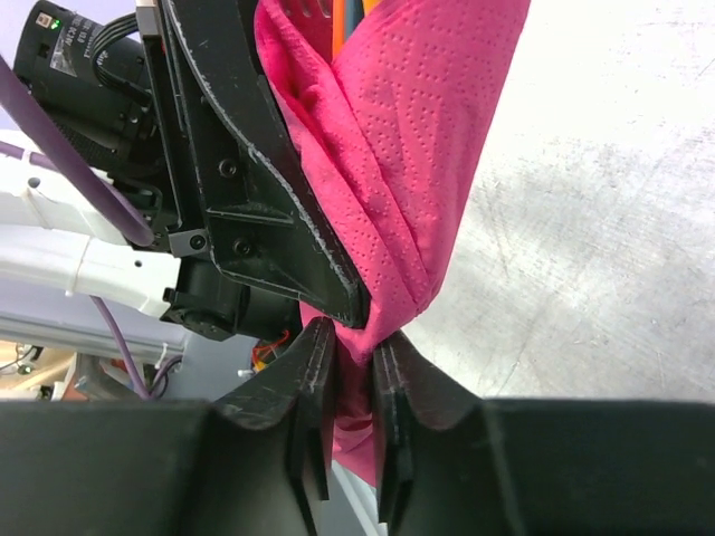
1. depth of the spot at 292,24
Maybe 0.102 meters.
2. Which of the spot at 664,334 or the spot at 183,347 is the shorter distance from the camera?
The spot at 664,334, I think.
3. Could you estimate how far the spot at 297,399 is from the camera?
Its depth is about 0.077 meters.
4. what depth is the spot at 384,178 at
It's about 0.101 meters away.
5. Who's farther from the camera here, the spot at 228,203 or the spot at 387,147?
It's the spot at 228,203.
